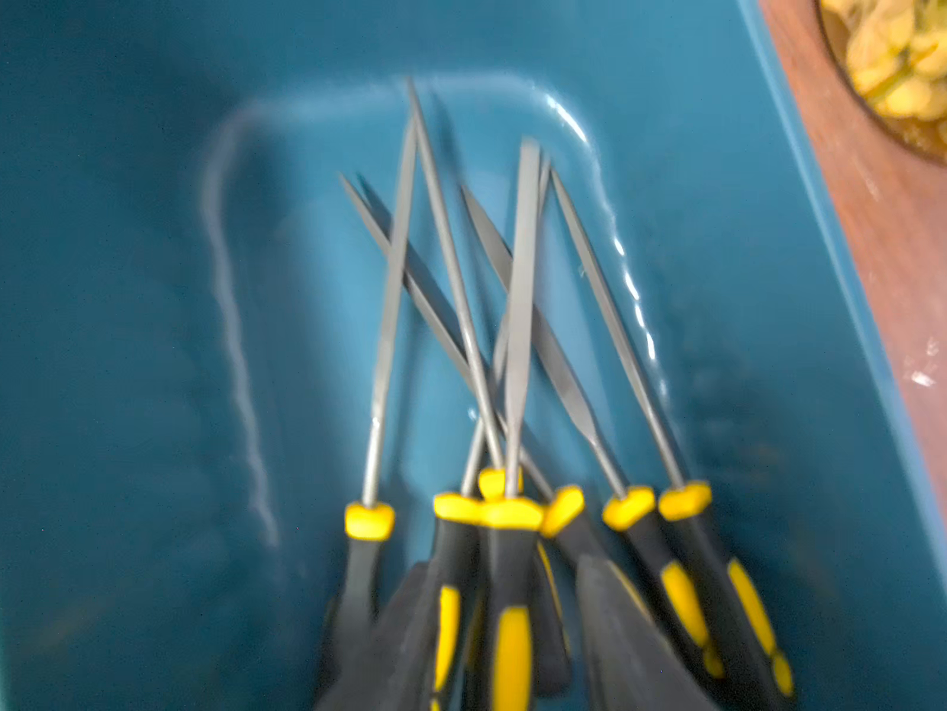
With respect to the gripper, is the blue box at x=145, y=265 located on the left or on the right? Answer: Left.
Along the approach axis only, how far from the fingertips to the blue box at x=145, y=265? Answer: About 0.031m.
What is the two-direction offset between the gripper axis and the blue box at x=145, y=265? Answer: 0.086m to the left, 0.064m up.
